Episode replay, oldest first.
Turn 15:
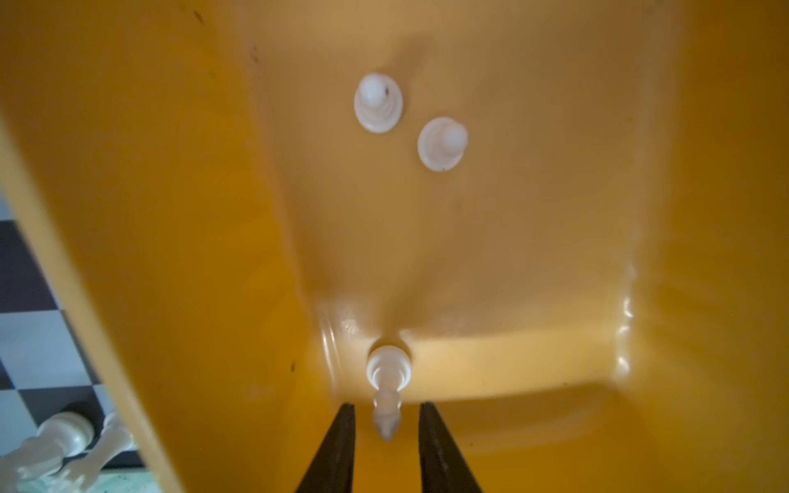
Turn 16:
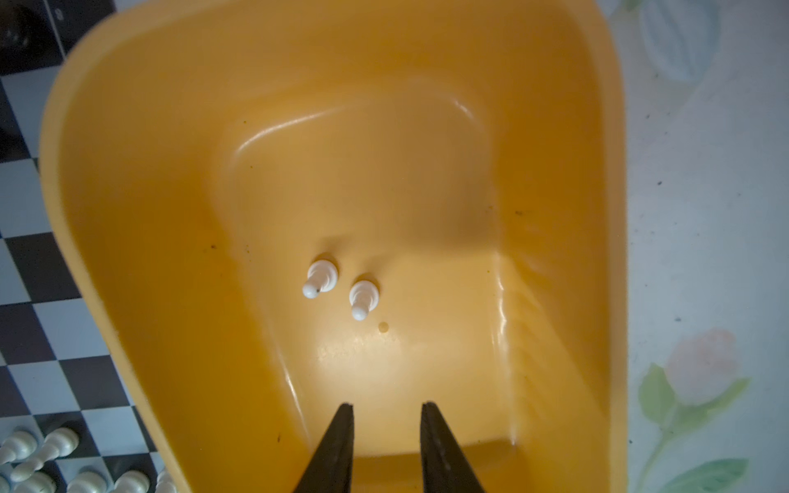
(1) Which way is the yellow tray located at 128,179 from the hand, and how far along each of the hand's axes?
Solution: Left by 9.0 centimeters, up by 6.8 centimeters and forward by 3.9 centimeters
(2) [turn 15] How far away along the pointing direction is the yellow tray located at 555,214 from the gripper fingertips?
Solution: 3.7 centimeters
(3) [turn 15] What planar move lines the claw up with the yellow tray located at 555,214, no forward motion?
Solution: Right by 6.4 centimeters and up by 5.5 centimeters
